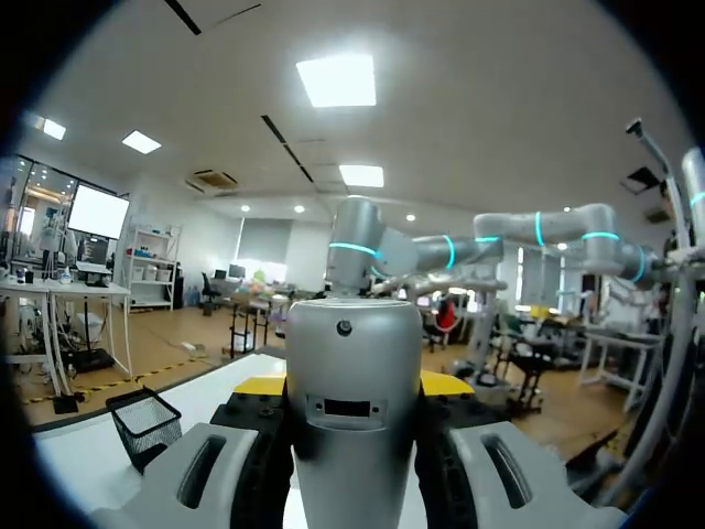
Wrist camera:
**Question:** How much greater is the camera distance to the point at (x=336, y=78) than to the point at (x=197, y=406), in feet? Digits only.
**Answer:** 3.5

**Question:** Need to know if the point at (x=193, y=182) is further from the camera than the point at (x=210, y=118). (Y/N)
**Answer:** Y

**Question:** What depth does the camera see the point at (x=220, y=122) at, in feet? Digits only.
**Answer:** 6.3

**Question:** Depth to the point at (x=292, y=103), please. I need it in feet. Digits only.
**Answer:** 5.8

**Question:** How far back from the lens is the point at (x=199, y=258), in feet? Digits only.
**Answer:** 15.4

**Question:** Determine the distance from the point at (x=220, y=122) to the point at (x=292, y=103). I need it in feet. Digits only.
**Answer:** 3.1

